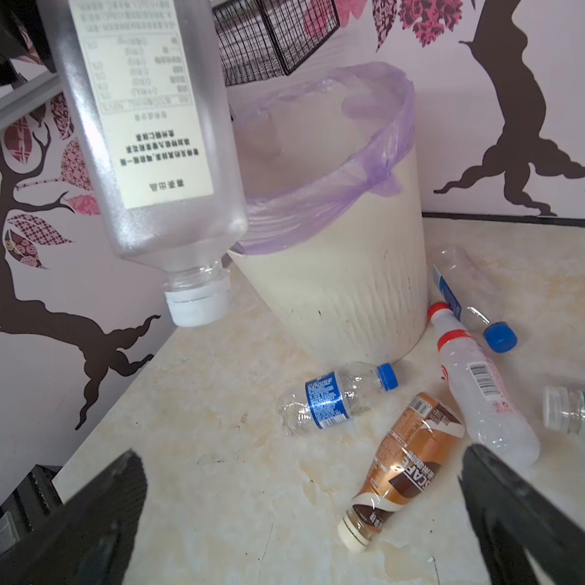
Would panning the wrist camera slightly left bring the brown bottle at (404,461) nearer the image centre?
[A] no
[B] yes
A
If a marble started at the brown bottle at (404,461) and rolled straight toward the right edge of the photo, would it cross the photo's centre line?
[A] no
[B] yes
A
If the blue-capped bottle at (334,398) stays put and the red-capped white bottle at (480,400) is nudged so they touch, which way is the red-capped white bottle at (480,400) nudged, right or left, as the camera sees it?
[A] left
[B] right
A
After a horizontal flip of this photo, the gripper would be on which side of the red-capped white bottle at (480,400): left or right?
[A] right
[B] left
A
